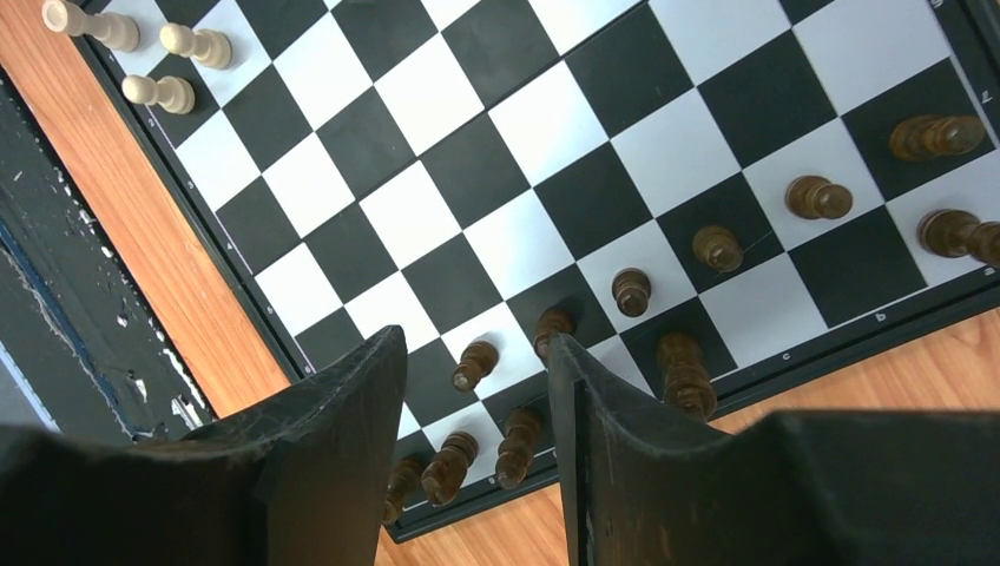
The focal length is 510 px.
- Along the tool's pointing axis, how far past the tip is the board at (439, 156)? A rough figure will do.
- In the gripper's forward direction, the gap from the tips to the board at (439, 156) measures 10 cm.
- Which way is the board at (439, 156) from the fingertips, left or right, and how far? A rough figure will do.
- The left/right gap between the gripper fingers and the board at (439, 156) measures 2 cm left.
